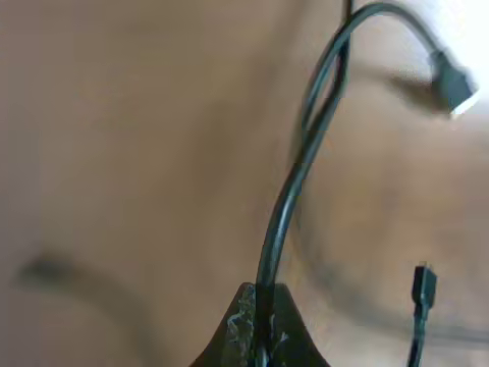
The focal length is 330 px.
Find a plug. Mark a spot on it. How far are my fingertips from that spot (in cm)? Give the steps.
Where the fingertips would meet: at (266, 301), depth ≈ 9.5 cm
Plug: at (453, 87), depth ≈ 23.1 cm
Forward = object depth - fingertip depth = 23.1 - 9.5 = 13.6 cm
Right of the fingertips ≈ 13.0 cm
Down from the fingertips ≈ -10.2 cm
Distance = sqrt(forward^2 + right^2 + down^2) = sqrt(13.6^2 + 13.0^2 + (-10.2)^2) = 21.4 cm
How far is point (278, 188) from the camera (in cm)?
24.8
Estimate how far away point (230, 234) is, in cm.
25.4
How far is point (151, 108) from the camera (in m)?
0.25
